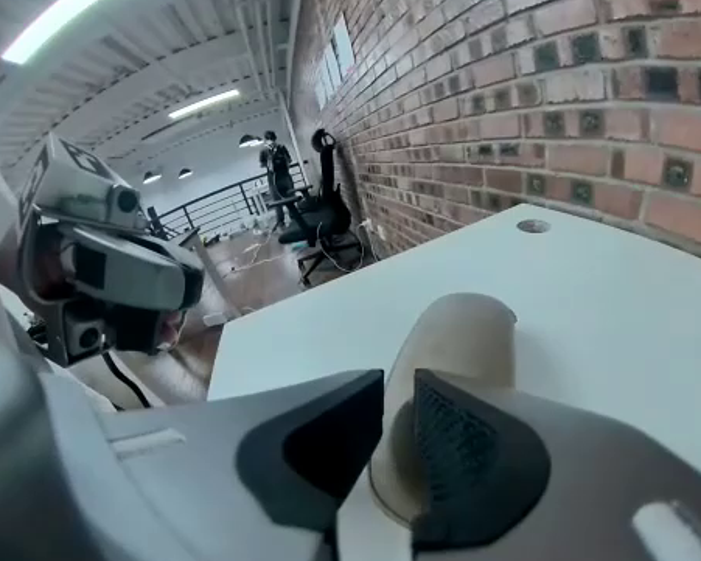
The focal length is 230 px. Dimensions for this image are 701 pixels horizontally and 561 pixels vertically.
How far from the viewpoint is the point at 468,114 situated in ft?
1.427

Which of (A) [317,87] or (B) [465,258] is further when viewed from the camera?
(A) [317,87]

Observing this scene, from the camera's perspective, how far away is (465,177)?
55.2 centimetres

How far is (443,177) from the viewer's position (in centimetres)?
65.2

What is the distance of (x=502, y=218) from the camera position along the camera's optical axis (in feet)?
1.211

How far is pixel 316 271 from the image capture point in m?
2.131

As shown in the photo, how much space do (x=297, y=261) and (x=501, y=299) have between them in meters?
2.385

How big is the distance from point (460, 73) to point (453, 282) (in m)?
0.513

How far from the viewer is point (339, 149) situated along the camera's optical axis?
176.2 centimetres

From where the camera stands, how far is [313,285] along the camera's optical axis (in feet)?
6.524

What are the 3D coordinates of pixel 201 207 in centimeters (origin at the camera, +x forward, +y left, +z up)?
(370.0, 256.4, 116.6)

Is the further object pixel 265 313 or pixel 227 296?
pixel 227 296

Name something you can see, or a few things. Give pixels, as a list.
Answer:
- case (457,337)

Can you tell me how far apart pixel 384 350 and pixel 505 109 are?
0.504 meters

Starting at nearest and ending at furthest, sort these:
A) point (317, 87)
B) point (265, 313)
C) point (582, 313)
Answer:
point (582, 313) < point (265, 313) < point (317, 87)

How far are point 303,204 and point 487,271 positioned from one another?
191.7 centimetres

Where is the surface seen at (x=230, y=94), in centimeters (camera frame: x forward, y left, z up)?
(304.4, 206.3, 288.1)

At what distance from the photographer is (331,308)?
30.8 centimetres
